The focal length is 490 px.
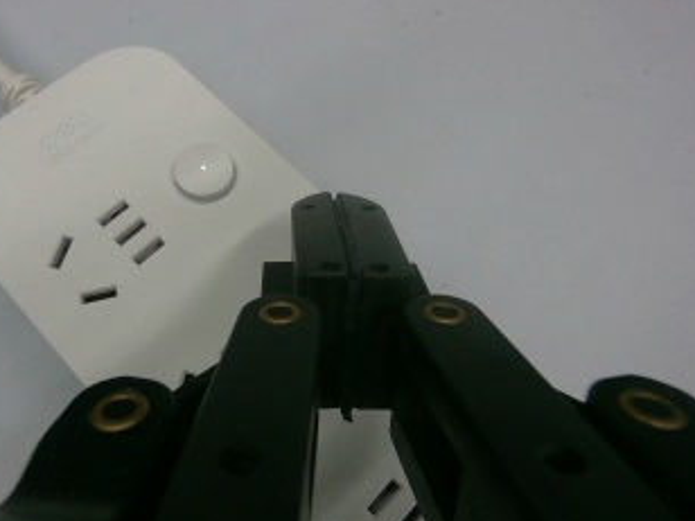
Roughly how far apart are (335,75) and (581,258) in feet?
0.320

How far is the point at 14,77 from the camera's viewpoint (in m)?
0.125

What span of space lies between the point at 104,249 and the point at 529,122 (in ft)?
0.454

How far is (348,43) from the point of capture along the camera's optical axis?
0.563ft

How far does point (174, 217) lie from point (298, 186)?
30 millimetres

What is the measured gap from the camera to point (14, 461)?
0.115m

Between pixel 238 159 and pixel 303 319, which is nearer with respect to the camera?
pixel 303 319

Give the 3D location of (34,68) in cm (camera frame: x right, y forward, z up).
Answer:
(-10.4, 15.3, 6.4)

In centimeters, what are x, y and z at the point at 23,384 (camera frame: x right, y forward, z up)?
(-8.5, 12.1, -3.3)

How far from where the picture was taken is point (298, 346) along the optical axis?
6.7 centimetres

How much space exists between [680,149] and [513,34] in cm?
6.8

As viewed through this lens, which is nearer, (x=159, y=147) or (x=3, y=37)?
(x=159, y=147)

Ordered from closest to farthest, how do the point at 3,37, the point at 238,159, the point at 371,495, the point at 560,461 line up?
the point at 560,461 < the point at 371,495 < the point at 238,159 < the point at 3,37

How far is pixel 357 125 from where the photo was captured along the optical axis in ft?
0.528

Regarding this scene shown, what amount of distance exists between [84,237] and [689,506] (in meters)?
0.112

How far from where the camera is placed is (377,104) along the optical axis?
16.4cm

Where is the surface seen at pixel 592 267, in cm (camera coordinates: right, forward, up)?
(7.3, 15.4, -0.2)

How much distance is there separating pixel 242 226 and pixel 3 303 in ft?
0.247

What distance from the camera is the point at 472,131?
166mm

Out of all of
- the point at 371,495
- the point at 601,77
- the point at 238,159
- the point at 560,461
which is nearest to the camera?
the point at 560,461

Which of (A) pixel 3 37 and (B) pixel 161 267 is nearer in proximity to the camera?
(B) pixel 161 267

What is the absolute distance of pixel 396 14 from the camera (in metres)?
0.178

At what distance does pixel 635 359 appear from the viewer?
0.480ft
